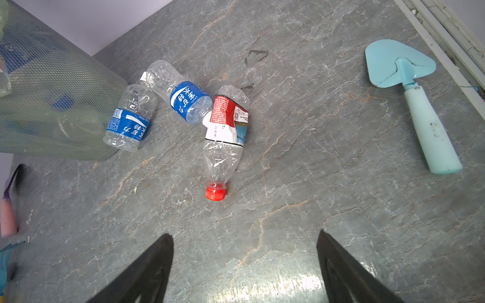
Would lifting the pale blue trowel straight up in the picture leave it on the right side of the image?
Yes.
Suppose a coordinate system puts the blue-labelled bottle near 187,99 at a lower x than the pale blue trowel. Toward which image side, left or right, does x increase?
Right.
